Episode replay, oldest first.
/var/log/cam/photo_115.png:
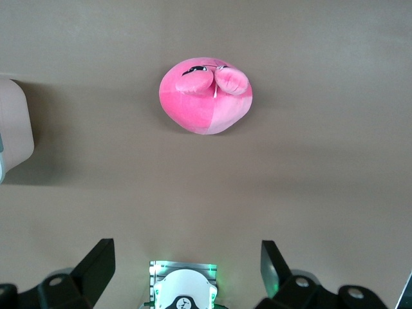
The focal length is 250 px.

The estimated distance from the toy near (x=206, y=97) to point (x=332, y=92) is 334 millimeters.
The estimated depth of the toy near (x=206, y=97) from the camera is 414 millimeters.
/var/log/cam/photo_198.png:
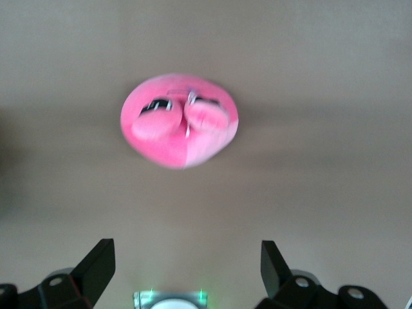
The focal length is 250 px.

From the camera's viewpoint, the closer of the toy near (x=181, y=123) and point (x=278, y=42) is the toy near (x=181, y=123).
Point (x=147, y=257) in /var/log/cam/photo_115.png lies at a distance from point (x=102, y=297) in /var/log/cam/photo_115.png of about 217 millimeters.
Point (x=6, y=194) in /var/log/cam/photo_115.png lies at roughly 655 millimeters from the camera.
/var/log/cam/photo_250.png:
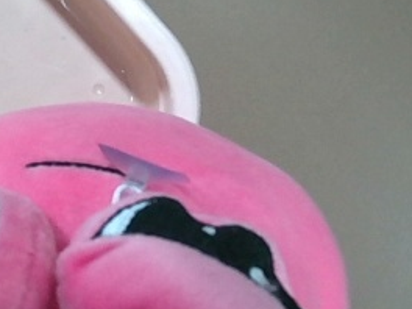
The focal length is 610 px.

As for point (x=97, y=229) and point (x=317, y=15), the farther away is point (x=317, y=15).
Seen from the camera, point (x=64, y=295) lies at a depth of 151 millimeters.
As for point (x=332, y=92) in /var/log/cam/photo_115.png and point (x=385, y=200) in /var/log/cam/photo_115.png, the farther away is point (x=385, y=200) in /var/log/cam/photo_115.png.
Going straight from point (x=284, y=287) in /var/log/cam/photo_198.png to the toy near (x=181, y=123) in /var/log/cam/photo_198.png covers 236 millimeters.
